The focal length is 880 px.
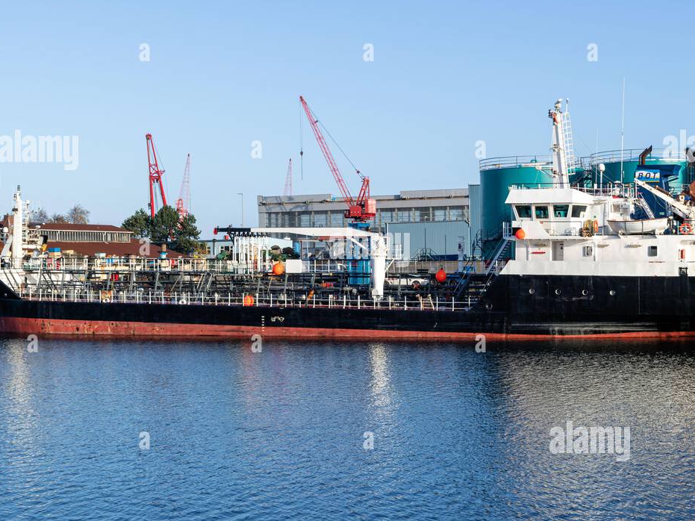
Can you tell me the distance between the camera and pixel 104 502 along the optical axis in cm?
2922

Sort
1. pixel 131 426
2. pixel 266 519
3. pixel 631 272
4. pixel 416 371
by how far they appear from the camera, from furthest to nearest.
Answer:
pixel 631 272, pixel 416 371, pixel 131 426, pixel 266 519

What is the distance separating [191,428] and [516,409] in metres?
15.5

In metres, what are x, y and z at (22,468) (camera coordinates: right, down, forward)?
(-12.27, 7.86, 33.54)

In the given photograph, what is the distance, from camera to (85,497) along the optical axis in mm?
29870

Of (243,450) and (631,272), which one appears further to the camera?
(631,272)

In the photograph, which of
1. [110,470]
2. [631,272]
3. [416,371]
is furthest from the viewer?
[631,272]

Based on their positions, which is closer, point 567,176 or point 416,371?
point 416,371

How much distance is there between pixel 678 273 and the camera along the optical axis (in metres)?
65.4

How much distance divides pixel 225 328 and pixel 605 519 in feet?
175

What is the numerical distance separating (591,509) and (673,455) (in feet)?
25.6

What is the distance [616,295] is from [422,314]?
1523cm

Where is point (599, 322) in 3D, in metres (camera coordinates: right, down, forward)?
(19.08, 4.67, 66.51)

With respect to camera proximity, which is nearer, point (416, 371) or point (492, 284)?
point (416, 371)

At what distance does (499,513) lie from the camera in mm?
27715

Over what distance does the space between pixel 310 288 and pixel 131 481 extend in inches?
1898

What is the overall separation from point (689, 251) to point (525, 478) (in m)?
40.5

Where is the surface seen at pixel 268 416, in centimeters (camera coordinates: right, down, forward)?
(-375, 739, 4191)

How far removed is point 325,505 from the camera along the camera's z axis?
93.4ft

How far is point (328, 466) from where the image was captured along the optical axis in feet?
108

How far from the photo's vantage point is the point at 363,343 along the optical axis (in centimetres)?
6966

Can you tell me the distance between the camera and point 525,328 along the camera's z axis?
6788cm

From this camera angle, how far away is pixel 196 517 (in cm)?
2761
